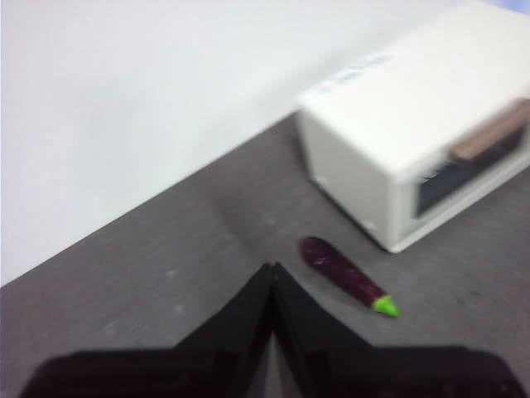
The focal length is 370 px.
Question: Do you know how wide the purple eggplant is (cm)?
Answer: About 3.6 centimetres

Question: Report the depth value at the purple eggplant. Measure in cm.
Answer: About 56.9 centimetres

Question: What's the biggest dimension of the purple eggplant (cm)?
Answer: About 17.4 centimetres

